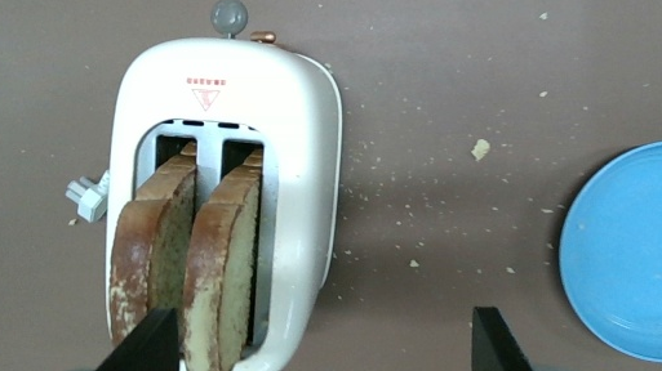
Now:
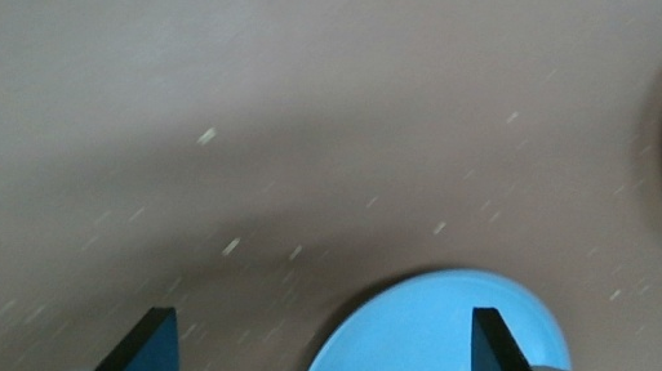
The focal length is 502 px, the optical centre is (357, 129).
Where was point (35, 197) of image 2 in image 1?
[431, 36]
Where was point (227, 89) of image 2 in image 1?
out of view
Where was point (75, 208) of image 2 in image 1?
[451, 47]
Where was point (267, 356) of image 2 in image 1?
[548, 179]
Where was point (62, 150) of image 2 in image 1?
[452, 9]
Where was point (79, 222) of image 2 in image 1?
[452, 56]
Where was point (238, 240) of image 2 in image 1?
[546, 91]
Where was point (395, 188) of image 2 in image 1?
out of view
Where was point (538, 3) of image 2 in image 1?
out of view
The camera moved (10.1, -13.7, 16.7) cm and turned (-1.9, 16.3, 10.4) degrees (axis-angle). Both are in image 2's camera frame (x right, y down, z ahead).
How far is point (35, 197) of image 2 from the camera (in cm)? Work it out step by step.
In image 1: (431, 36)
Lens distortion: small
With the camera's turn undone = (431, 36) rotated by (1.9, -16.3, -10.4) degrees = (268, 19)
Parallax in x = 268 - 35 = 233 px
Pixels from centre = 268 - 357 = -89 px
Depth = (focal length * move right - pixels from centre * move ahead) / parallax = (502 * 10.1 - (-89) * 16.7) / 233 = (5070.2 - (-1486.3)) / 233 = 6556.5 / 233 = 28.1 cm
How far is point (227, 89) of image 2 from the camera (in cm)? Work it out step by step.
In image 1: out of view, so can't triangulate
Depth ~ 30.1 cm
